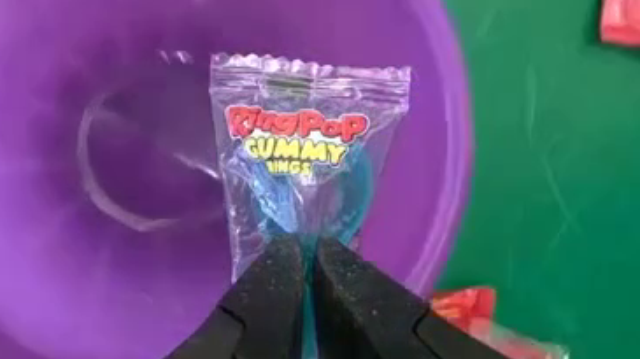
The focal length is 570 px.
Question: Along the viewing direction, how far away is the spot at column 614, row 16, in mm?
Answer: Depth: 361 mm.

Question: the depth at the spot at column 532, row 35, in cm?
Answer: Looks like 35.1 cm.

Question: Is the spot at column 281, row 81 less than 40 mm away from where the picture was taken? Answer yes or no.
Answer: No

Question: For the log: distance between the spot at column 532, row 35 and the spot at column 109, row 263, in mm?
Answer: Roughly 273 mm in a straight line.

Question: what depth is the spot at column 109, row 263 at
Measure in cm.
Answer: About 24.1 cm from the camera.

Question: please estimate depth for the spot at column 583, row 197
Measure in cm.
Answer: Depth: 36.7 cm.

